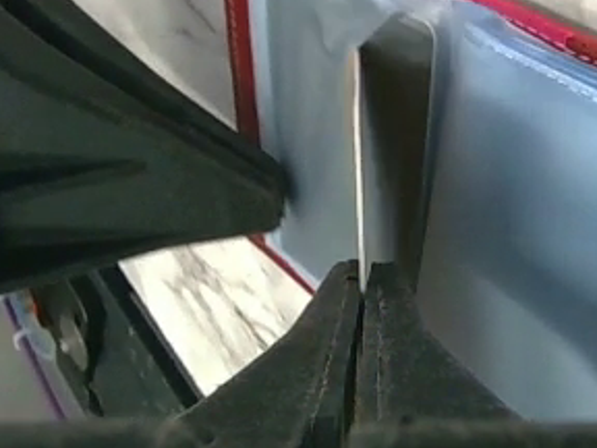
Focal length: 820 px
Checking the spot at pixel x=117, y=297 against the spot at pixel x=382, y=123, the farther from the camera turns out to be the spot at pixel x=117, y=297.
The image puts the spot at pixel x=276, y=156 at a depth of 21.5 cm.
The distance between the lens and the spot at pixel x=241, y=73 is 21.6 cm.
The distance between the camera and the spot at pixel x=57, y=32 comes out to 18.8 cm.
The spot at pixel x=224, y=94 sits 24.1 cm from the camera.
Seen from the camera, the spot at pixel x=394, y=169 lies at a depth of 17.2 cm.
